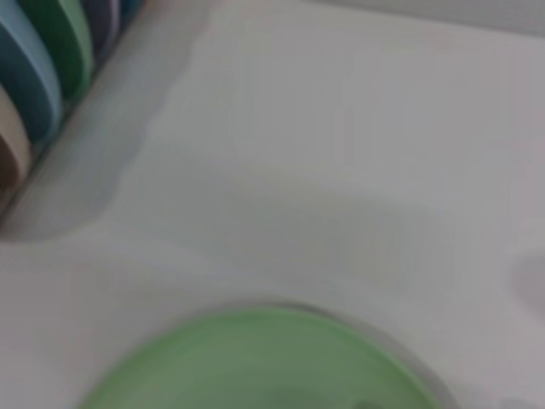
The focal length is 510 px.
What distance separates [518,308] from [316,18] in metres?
0.255

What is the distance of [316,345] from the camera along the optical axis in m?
0.269

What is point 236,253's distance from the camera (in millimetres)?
311

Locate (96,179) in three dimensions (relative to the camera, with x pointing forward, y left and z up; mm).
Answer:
(350, 122, 18)

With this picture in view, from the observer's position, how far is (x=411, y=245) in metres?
0.304

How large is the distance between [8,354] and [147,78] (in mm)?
211

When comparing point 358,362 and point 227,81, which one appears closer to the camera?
point 358,362

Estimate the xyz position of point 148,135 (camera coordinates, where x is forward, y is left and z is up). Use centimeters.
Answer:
(36.4, 9.1, 5.0)

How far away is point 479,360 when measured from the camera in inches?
10.59

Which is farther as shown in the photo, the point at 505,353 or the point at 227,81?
the point at 227,81

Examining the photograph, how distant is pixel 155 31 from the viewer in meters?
0.414

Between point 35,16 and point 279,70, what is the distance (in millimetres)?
165

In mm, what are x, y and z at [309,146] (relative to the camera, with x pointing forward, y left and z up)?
(345, -21, 40)

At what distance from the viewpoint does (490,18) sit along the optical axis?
14.98 inches

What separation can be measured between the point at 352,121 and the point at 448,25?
112 millimetres

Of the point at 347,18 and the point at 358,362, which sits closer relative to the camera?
the point at 358,362

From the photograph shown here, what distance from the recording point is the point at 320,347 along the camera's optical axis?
268mm

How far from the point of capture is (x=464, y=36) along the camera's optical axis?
379 millimetres

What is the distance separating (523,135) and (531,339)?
13.3cm

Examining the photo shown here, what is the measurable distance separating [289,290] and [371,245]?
5.6 centimetres

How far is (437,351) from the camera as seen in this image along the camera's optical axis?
27.3 cm
